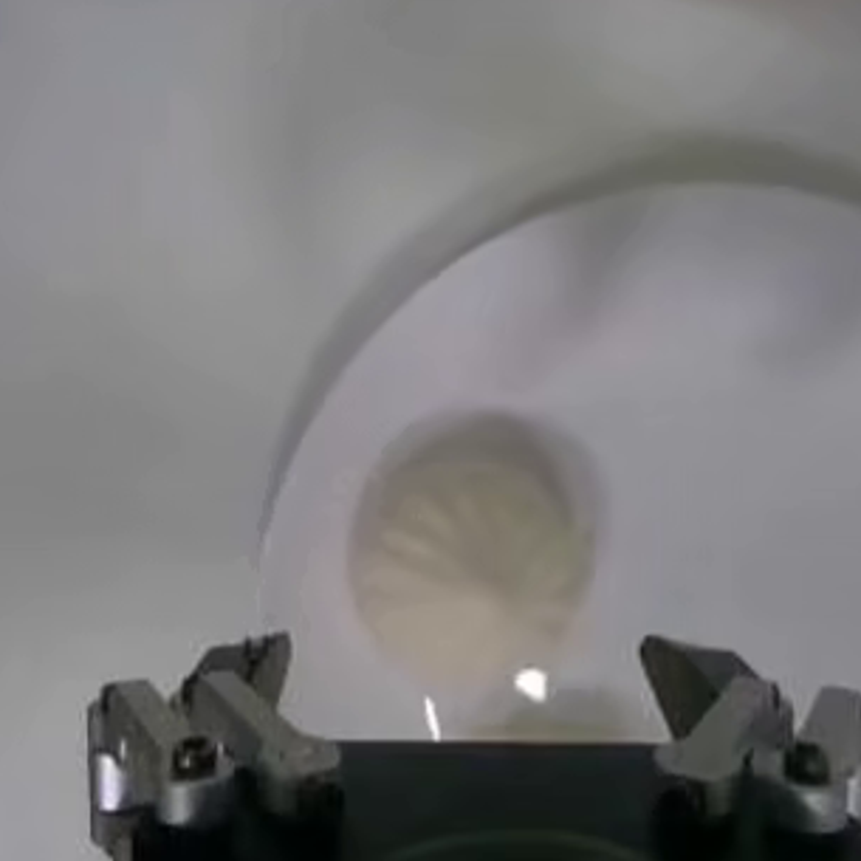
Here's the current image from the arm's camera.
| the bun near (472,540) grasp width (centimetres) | 9 |
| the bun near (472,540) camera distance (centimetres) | 34 |
